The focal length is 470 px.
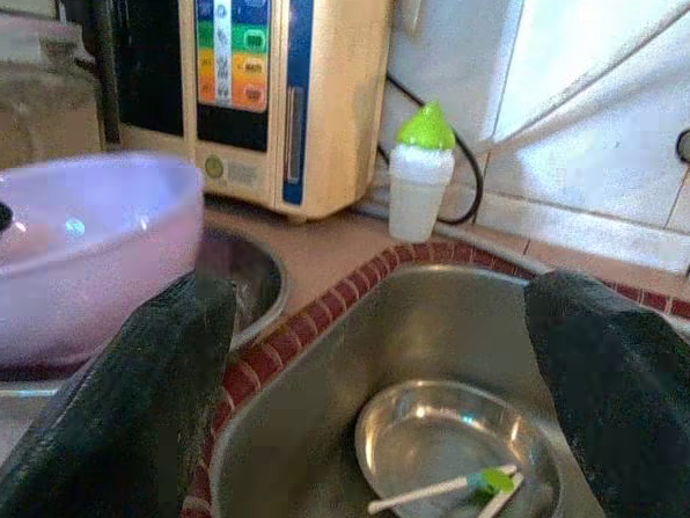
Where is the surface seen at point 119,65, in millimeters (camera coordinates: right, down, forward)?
(-200, -172, 406)

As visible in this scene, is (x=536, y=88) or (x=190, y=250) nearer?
(x=190, y=250)

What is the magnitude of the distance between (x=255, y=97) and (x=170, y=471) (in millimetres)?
329

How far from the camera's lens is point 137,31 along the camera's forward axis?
15.18 inches

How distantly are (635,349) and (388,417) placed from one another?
339 millimetres

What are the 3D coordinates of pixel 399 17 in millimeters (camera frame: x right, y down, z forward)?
(55, -238, 452)

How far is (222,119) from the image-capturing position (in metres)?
0.372

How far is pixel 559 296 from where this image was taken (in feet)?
0.292

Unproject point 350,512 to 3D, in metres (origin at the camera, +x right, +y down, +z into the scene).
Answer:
(0.004, 0.171, 0.311)

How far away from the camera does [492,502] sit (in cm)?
33.4

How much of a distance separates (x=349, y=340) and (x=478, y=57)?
29.8 centimetres

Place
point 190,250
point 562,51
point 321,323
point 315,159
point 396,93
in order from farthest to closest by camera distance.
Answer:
1. point 396,93
2. point 562,51
3. point 315,159
4. point 321,323
5. point 190,250

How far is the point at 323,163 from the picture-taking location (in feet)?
1.184

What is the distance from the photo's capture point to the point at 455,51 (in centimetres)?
44.1

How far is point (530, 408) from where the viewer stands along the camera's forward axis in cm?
40.9

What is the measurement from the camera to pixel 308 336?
270 millimetres

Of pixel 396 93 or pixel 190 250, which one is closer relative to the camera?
pixel 190 250

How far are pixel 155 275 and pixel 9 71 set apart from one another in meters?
0.242

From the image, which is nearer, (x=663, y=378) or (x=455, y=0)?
(x=663, y=378)

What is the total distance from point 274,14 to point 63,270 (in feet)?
0.855

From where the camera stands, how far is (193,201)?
183mm

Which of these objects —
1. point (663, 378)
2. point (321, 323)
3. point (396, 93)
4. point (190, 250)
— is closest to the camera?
point (663, 378)

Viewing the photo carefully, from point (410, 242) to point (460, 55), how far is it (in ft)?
0.633
